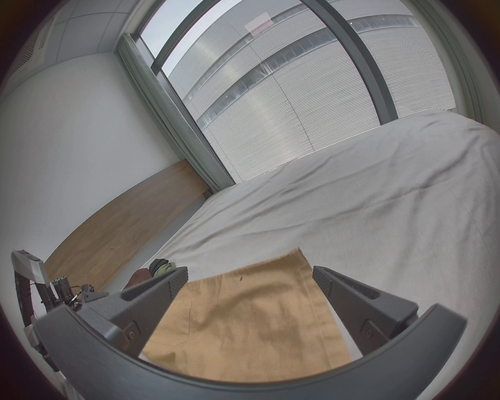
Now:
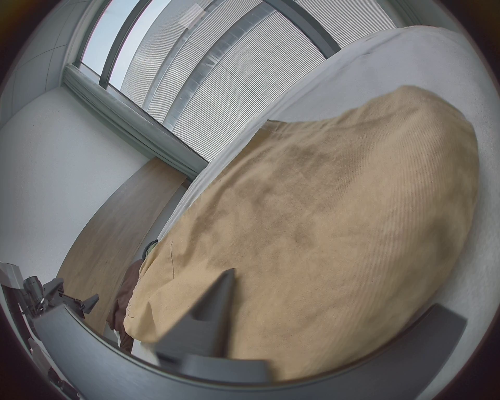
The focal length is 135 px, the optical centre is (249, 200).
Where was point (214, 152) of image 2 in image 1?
[241, 172]
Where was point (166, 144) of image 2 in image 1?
[198, 152]
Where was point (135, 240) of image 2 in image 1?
[144, 236]
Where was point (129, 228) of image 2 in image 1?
[141, 224]
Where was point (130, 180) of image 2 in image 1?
[154, 176]
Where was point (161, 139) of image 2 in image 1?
[195, 145]
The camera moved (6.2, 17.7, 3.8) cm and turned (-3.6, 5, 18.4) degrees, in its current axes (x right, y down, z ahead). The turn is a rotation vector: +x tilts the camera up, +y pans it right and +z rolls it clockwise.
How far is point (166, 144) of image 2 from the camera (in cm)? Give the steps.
Match in image 1: (198, 152)
Lens distortion: too large to triangulate
Estimated depth: about 103.2 cm
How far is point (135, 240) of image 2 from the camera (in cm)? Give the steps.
Match in image 1: (144, 236)
Lens distortion: too large to triangulate
Estimated depth: about 70.6 cm
